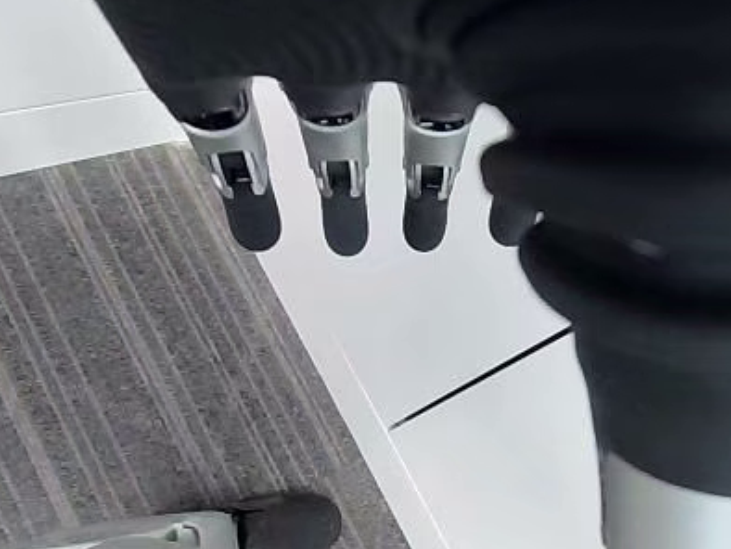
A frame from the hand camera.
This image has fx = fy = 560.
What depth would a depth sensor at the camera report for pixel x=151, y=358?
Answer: Maybe 0.621 m.
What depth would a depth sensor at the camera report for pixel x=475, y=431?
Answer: Maybe 0.445 m.
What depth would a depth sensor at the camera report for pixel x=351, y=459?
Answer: Maybe 0.630 m.
